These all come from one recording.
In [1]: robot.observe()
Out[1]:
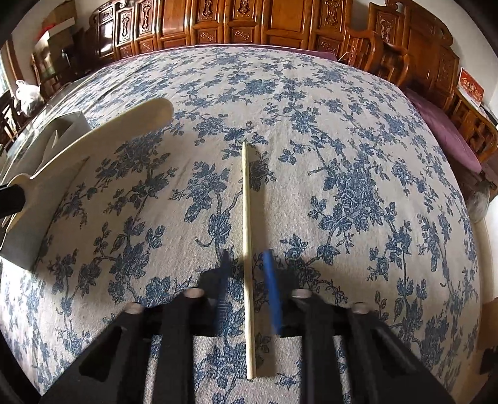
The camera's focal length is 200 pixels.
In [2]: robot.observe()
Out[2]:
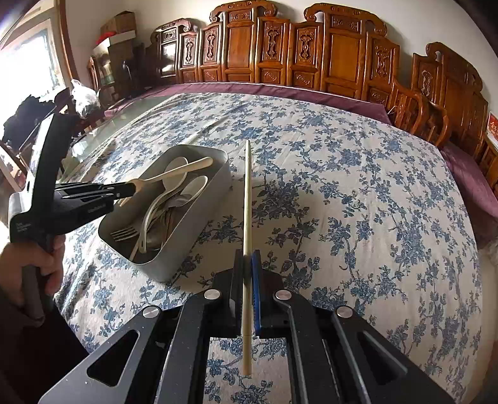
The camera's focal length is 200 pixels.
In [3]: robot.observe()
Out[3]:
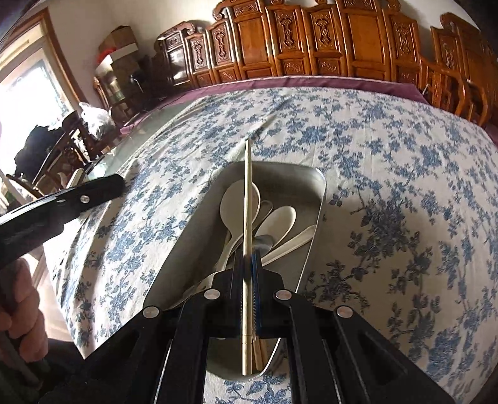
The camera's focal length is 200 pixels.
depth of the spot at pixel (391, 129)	29.3 centimeters.
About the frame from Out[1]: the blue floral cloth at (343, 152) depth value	18.8 centimeters.
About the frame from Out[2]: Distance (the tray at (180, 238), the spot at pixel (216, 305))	15.7 centimeters.
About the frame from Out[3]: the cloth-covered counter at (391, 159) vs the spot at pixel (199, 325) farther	The cloth-covered counter at (391, 159).
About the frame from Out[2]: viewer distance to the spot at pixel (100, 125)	67.7 centimeters.
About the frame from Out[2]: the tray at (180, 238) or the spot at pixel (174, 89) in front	The tray at (180, 238).
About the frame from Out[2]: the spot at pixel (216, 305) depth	7.4 centimeters.
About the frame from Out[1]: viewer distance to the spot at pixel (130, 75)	34.8 centimeters.
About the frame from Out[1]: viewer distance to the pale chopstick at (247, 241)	13.3 centimeters.
